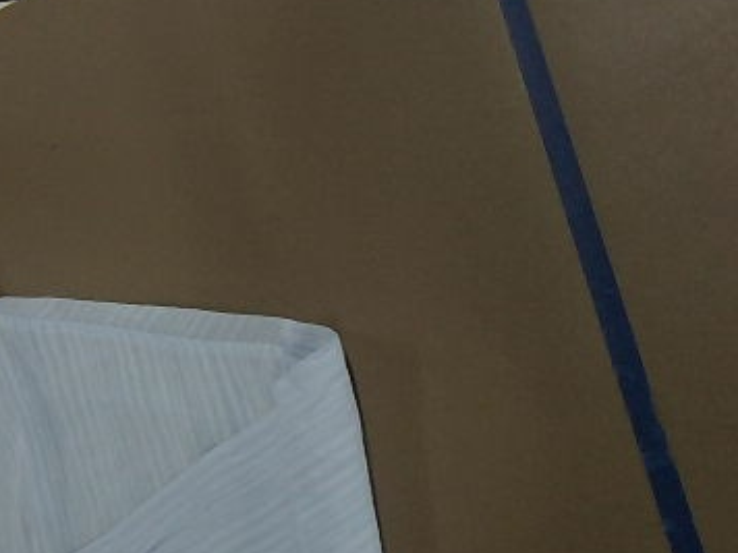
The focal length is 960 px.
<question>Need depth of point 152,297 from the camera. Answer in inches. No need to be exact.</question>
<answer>16 in</answer>
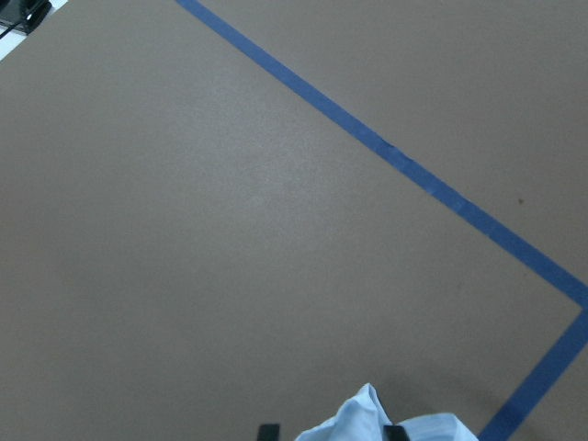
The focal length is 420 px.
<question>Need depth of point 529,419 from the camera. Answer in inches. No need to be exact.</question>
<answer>7 in</answer>
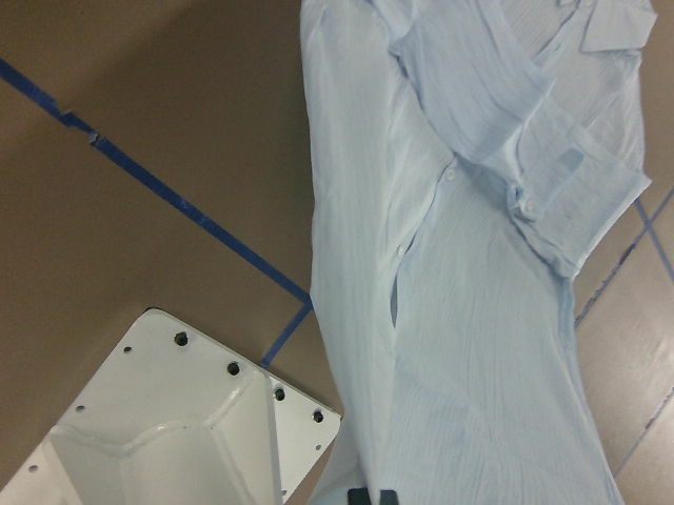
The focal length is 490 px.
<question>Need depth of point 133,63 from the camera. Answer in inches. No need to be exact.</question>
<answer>14 in</answer>
